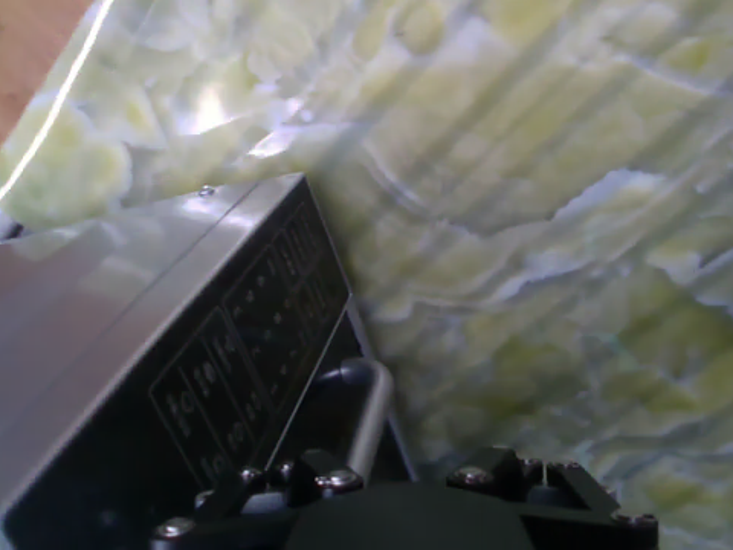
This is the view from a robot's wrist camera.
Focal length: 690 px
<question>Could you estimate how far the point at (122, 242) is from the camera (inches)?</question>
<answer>13.7 inches</answer>
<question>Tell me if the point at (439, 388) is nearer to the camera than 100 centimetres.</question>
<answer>yes</answer>
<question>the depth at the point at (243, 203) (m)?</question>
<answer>0.357 metres</answer>
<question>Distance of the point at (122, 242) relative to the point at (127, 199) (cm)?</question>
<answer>9.7 centimetres</answer>
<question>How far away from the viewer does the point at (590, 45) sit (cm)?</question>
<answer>34.4 centimetres</answer>
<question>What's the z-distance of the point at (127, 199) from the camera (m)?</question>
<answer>0.436 metres</answer>
